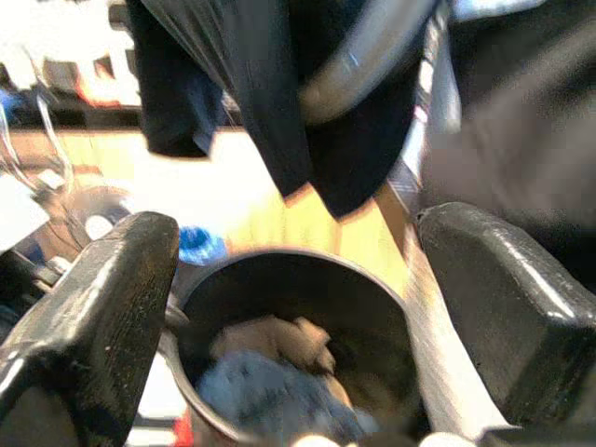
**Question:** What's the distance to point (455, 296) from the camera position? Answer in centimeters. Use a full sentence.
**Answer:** Seen from the camera, point (455, 296) lies at a depth of 8.3 centimetres.

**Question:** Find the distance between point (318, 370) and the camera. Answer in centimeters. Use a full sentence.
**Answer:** The depth of point (318, 370) is 51.3 centimetres.

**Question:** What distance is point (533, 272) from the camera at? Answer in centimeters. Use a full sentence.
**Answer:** The camera depth at point (533, 272) is 6.5 centimetres.

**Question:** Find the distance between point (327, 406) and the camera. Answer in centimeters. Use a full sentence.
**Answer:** The camera sees point (327, 406) at a depth of 42.4 centimetres.

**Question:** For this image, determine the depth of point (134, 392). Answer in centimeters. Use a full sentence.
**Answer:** The range from the camera to point (134, 392) is 7.2 centimetres.

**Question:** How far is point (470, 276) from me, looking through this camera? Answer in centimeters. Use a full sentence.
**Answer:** From where the picture was taken, point (470, 276) is about 7.8 centimetres away.

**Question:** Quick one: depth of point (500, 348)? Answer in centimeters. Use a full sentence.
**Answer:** In this image, the depth of point (500, 348) is roughly 7.3 centimetres.

